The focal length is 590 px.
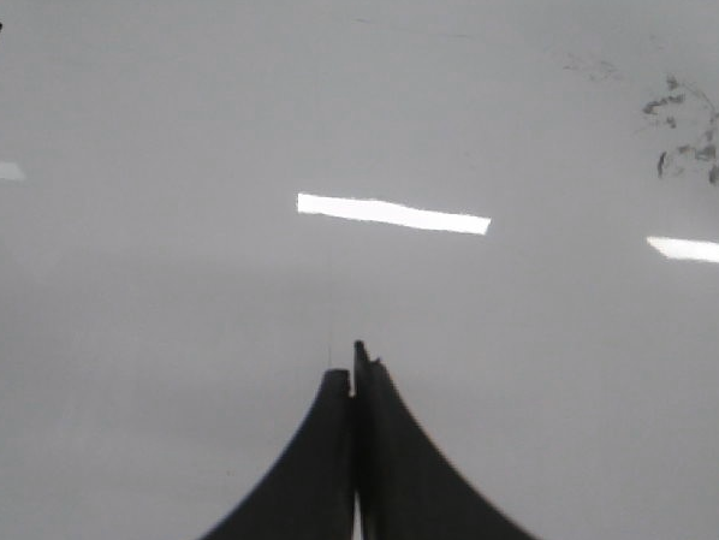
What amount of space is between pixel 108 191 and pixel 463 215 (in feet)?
0.668

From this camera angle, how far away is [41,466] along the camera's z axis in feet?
1.115

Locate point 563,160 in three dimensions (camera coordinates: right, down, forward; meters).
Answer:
(0.117, -0.063, 0.343)

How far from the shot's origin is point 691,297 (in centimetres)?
34.5

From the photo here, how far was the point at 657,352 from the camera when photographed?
345 mm

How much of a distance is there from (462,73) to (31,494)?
1.128ft

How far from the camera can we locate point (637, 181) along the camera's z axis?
34.4 centimetres

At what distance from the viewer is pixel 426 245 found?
34.2 centimetres

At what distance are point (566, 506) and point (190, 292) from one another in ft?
0.808

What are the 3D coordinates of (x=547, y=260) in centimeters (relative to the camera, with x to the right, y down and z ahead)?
(10.8, -0.6, 34.3)

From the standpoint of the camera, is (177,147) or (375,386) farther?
(177,147)

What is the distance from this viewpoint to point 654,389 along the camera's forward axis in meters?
0.345

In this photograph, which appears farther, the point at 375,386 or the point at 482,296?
the point at 482,296

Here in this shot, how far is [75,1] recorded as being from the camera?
1.087ft

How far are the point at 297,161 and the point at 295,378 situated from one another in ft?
0.408

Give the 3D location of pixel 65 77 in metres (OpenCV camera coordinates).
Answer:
(-0.167, -0.109, 0.333)

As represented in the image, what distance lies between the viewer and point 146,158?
1.102 feet

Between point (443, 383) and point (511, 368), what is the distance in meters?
0.040

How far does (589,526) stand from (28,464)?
321mm

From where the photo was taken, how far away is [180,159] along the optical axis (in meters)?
0.337

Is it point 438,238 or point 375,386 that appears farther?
point 438,238
